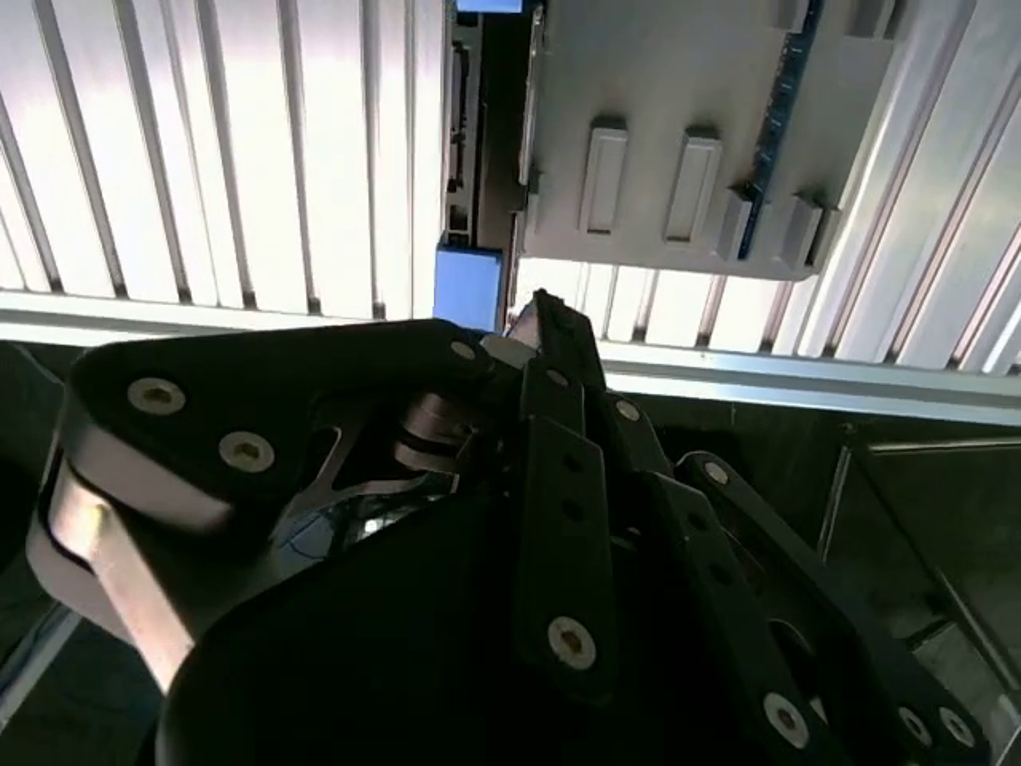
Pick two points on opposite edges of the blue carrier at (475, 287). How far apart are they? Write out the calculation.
True span ≈ 2.2 cm
Endpoints: (434, 286), (501, 289)
Span in the image = √((501 - 434)² + (289 - 286)²) = 67 px
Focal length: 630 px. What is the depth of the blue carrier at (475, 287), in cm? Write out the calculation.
Depth = focal length · true span / span in the image = 630 · 2.2 / 67 = 20.7 cm
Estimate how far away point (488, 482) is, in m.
0.098
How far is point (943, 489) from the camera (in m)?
1.296
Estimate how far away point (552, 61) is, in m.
0.299
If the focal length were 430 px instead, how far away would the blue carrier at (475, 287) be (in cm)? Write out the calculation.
Depth = focal length · true span / span in the image = 430 · 2.2 / 67 = 14.1 cm
